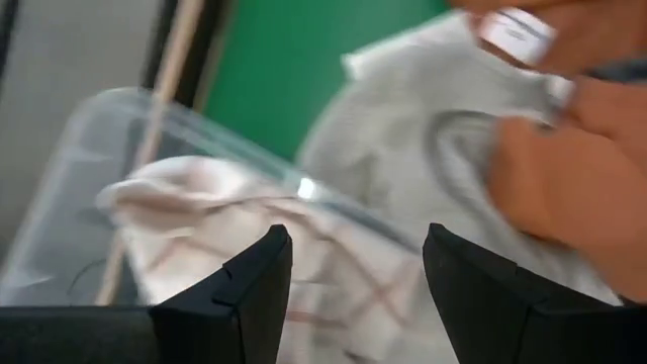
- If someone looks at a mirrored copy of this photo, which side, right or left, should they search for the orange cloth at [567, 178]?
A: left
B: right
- A
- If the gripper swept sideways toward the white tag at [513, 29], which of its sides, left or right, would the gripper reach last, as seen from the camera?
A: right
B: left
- A
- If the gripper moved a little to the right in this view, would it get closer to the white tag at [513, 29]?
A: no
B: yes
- B
